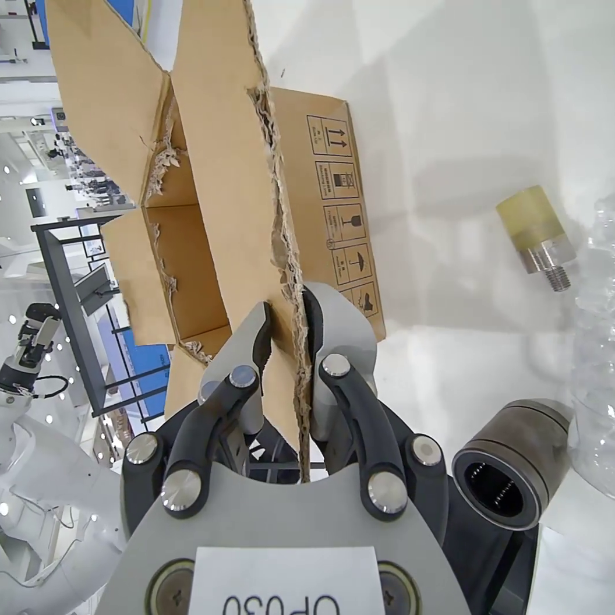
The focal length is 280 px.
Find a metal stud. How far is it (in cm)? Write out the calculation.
Pixel: (533, 234)
Edges: (517, 253), (564, 229)
Size in the image = √((564 - 517)² + (253 - 229)²) = 53 px
True size ≈ 2.7 cm
Depth = focal length · true size / size in the image = 280 · 2.7 / 53 = 14.3 cm
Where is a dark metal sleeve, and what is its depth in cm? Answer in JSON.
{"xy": [508, 461], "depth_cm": 14.5}
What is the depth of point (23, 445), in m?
0.448
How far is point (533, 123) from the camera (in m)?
0.145
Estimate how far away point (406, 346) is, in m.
0.272
